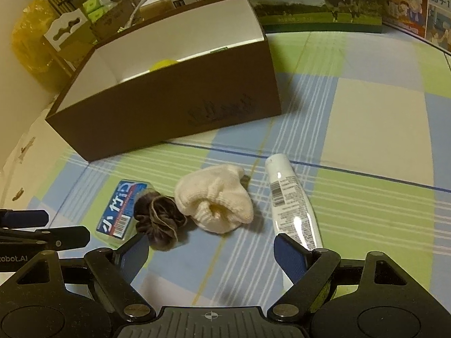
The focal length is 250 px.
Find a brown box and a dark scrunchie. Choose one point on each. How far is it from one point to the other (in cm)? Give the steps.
Brown box: at (116, 107), depth ≈ 31.6 cm
Dark scrunchie: at (157, 217), depth ≈ 25.7 cm
Gap across the image ≈ 15.4 cm
Depth gap = 31.6 − 25.7 = 5.9 cm
Straight-line distance = √(gap across the image² + depth gap²) = √(15.4² + 5.9²) = 16.5 cm
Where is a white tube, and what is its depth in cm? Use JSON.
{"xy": [293, 215], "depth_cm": 23.9}
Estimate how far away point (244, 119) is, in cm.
34.1
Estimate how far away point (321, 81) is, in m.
0.35
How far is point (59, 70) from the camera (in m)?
1.28
